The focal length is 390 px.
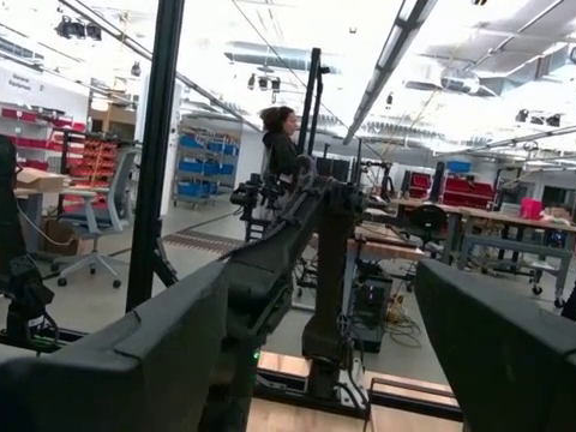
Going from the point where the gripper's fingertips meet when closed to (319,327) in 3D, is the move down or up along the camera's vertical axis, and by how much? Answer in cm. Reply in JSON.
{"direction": "down", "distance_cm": 17.1}

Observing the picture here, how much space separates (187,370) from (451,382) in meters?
0.059

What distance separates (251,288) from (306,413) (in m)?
0.407

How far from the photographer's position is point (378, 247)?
208.3 cm

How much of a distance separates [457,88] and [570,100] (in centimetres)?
142.5

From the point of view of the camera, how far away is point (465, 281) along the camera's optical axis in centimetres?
8.7

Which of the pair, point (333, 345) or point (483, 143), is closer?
point (333, 345)

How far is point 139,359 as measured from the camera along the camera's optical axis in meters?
0.058

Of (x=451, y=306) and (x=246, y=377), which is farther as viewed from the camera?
(x=246, y=377)

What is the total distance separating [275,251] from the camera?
42.5 centimetres

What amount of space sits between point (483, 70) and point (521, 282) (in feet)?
8.724

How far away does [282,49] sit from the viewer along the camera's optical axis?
497.0 cm

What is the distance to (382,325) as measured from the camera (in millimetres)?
2606

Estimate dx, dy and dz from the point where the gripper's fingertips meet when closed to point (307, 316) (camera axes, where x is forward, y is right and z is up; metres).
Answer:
(2.993, 0.147, -0.779)

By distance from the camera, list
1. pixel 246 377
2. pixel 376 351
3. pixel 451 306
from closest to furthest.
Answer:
pixel 451 306 < pixel 246 377 < pixel 376 351

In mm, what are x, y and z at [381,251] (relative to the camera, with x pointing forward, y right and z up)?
(2085, 496, -189)

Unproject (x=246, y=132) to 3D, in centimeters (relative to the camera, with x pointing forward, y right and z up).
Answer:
(534.6, -57.3, 115.0)

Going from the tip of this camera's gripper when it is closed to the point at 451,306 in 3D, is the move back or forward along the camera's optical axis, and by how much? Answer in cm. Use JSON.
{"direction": "back", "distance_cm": 2.2}

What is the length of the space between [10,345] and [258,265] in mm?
648

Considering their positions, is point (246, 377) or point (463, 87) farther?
point (463, 87)

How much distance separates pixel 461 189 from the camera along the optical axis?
4941 mm

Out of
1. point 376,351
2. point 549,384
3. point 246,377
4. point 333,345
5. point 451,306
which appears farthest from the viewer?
point 376,351

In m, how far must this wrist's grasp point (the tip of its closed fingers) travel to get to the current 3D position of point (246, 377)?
0.286

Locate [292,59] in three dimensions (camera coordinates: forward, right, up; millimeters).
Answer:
(4989, 52, 2020)

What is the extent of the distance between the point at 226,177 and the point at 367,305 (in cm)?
337.1

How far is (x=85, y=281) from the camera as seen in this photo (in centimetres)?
308.7

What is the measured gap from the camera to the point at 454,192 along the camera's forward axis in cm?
495.0
